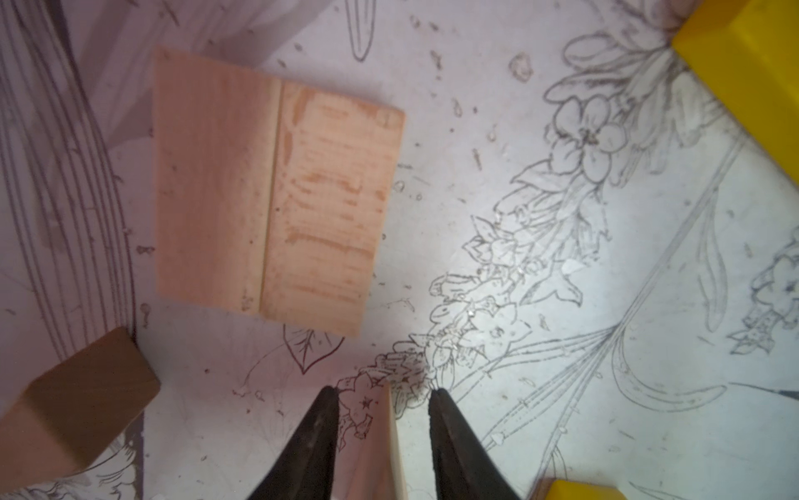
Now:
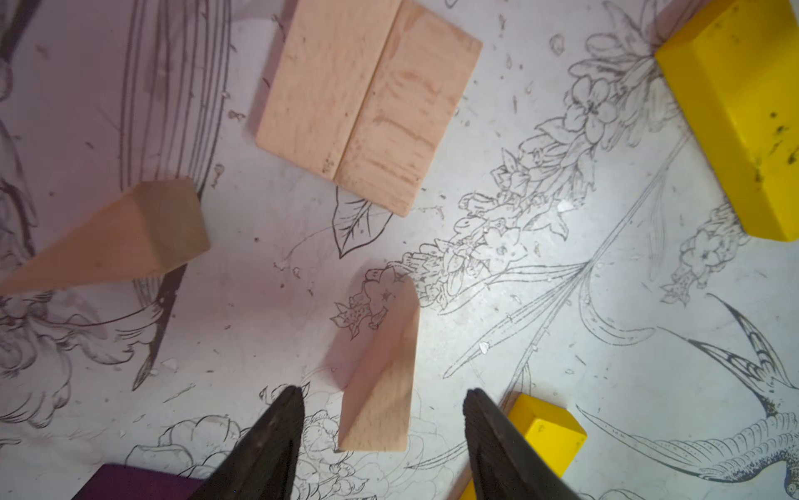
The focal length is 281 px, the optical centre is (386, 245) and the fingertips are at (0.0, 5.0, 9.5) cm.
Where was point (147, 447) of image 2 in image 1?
out of view
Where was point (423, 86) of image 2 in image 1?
[338, 185]
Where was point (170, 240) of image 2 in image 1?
[93, 419]
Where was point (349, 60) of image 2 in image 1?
[235, 179]
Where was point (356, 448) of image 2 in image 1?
out of view
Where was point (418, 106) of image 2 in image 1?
[337, 212]
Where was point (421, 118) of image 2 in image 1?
[345, 225]
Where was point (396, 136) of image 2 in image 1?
[320, 253]
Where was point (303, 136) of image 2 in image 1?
[209, 277]
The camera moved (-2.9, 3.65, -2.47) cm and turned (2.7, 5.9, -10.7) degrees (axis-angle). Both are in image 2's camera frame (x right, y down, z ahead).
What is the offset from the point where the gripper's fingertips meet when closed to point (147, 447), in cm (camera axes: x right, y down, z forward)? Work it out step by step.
Same point in image 1: out of view, so can't triangulate
Estimated depth ≈ 14.3 cm
Right of the camera ≈ -12.2 cm
Down from the camera ≈ 9.7 cm
Offset = (right, down, depth) - fingertips = (-12.2, 9.7, 14.3) - (0.0, 5.0, 9.5) = (-12.2, 4.7, 4.8) cm
If I closed now, would that point be between the fingertips? no
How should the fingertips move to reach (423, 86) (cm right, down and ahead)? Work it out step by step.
Same point in image 1: (338, 185)
Lens distortion: small
Without the rotation = (338, 185) rotated by (-2.7, -5.9, 10.7) degrees = (319, 187)
Shift in x = 319 - 423 = -104 px
Pixels from centre = 319 - 386 = -67 px
Depth = (focal length × move right - pixels from centre × move ahead) / shift = (281 × (-2.9) - (-67) × (-2.47)) / (-104) = (-814.9 - 165.49) / (-104) = -980.39 / (-104) = 9.4 cm
Right of the camera ≈ 1.3 cm
Down from the camera ≈ -5.0 cm
Offset = (right, down, depth) - fingertips = (1.3, -5.0, 9.4) - (0.0, 5.0, 9.5) = (1.3, -10.0, -0.1) cm
If I closed now, would that point be between the fingertips? no
